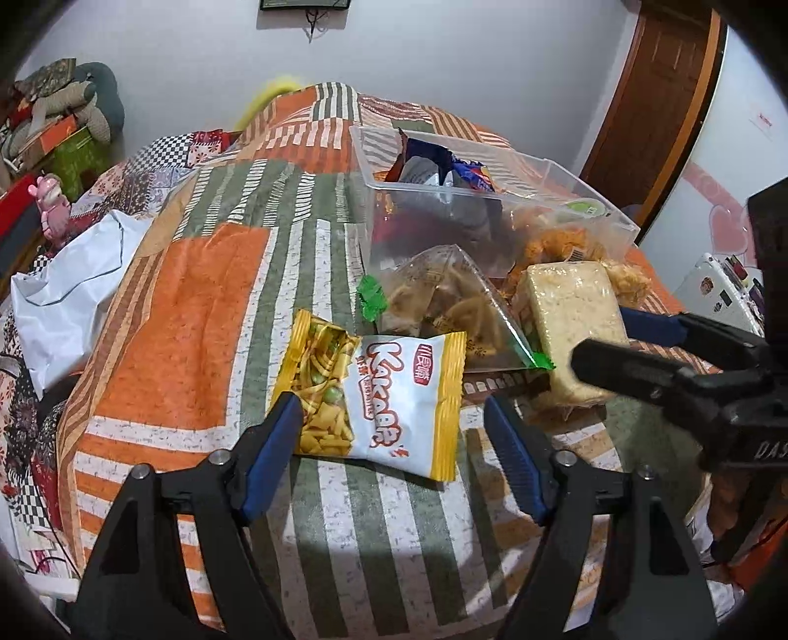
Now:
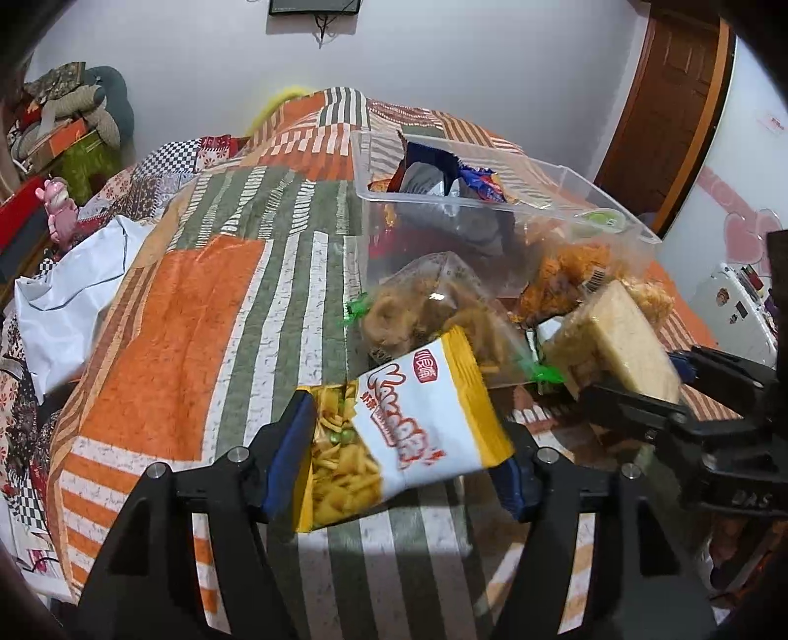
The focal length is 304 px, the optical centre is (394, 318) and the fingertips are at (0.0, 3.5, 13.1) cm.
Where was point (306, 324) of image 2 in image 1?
[315, 301]
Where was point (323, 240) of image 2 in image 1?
[326, 227]
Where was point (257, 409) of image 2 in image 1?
[276, 376]
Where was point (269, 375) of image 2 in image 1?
[285, 345]
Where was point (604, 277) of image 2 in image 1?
[583, 257]
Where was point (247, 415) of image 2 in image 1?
[267, 381]
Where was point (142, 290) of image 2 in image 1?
[149, 277]
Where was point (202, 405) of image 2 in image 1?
[223, 375]
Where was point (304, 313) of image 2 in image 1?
[312, 292]
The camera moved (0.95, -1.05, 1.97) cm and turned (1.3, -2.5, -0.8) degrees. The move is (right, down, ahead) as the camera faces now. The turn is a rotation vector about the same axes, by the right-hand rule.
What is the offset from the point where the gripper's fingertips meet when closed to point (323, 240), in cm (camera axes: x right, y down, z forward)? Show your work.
In image 1: (326, 227)
Lens distortion: small
With the camera's turn undone = (326, 227) rotated by (-1.3, 2.5, 0.8) degrees = (341, 234)
Parallax in x = 341 − 323 = 18 px
Pixels from centre = 341 − 394 = -53 px
Depth = (focal length × move right − pixels from centre × move ahead) ÷ parallax = (304 × 0.95 − (-53) × 1.97) ÷ 18 = (288.8 − (-104.41)) ÷ 18 = 393.21 ÷ 18 = 21.8 cm
Right of the camera ≈ -5.3 cm
Down from the camera ≈ -5.8 cm
Offset = (right, down, depth) − fingertips = (-5.3, -5.8, 21.8) − (0.0, 3.5, 13.1) = (-5.3, -9.3, 8.7) cm
Between the fingers? no
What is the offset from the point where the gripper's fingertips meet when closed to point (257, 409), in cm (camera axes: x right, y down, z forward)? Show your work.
In image 1: (276, 376)
Lens distortion: too large to triangulate
Depth ≈ 12.3 cm
Right of the camera ≈ -6.2 cm
Down from the camera ≈ 4.2 cm
Offset = (right, down, depth) − fingertips = (-6.2, 4.2, 12.3) − (0.0, 3.5, 13.1) = (-6.2, 0.7, -0.8) cm
Between the fingers? no
